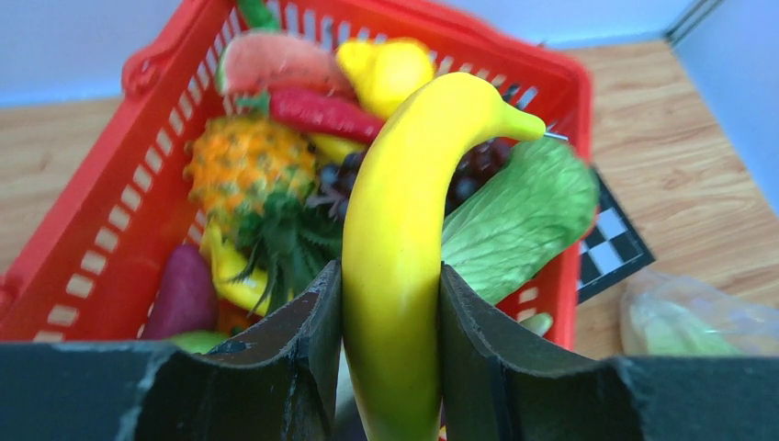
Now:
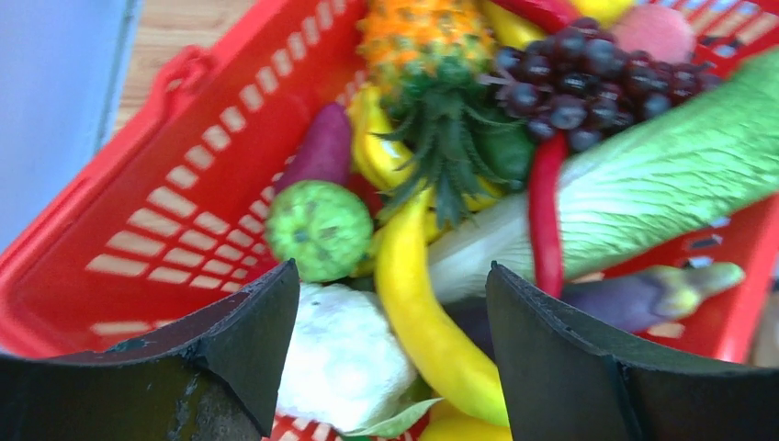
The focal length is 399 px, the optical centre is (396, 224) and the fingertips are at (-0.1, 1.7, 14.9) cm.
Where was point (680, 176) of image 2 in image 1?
[488, 256]
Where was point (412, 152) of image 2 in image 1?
[266, 282]
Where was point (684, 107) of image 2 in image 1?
[479, 195]
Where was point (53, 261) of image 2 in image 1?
out of view
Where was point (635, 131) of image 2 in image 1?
[448, 222]
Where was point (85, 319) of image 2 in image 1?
out of view
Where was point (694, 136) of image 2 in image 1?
[488, 223]
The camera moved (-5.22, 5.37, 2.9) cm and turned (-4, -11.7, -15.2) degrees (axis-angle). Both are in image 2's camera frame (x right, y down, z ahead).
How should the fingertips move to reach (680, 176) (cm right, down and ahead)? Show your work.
Same point in image 1: (488, 256)
Lens distortion: small
Corrected for the turn = (488, 256) rotated by (4, 11.7, 15.2) degrees = (569, 265)
Parallax in x = 569 - 680 = -111 px
Pixels from centre = 569 - 396 = 173 px
Depth = (focal length * move right - pixels from centre * move ahead) / parallax = (399 * (-5.22) - 173 * 2.9) / (-111) = (-2082.78 - 501.7) / (-111) = -2584.48 / (-111) = 23.3 cm
Right of the camera: about 16.8 cm
Down from the camera: about -2.8 cm
From the fingertips = (right, down, depth) - fingertips = (16.8, -2.8, 23.3) - (-0.1, 1.7, 14.9) = (16.9, -4.5, 8.4) cm
Between the fingers? no
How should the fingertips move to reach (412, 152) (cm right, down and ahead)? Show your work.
Same point in image 1: (266, 282)
Lens distortion: small
Corrected for the turn = (266, 282) rotated by (4, 11.7, 15.2) degrees = (345, 228)
Parallax in y = 228 - 152 = 76 px
Pixels from centre = 228 - 224 = 4 px
Depth = (focal length * move down - pixels from centre * move ahead) / parallax = (399 * 5.37 - 4 * 2.9) / 76 = (2142.63 - 11.6) / 76 = 2131.03 / 76 = 28.0 cm
Right of the camera = (x - centre x) * depth / focal length = (412 - 396) * 28.0 / 399 = 1.1 cm
Down from the camera = (y - centre y) * depth / focal length = (152 - 224) * 28.0 / 399 = -5.1 cm
From the fingertips = (right, down, depth) - fingertips = (1.1, -5.1, 28.0) - (-0.1, 1.7, 14.9) = (1.2, -6.8, 13.1) cm
Between the fingers? no
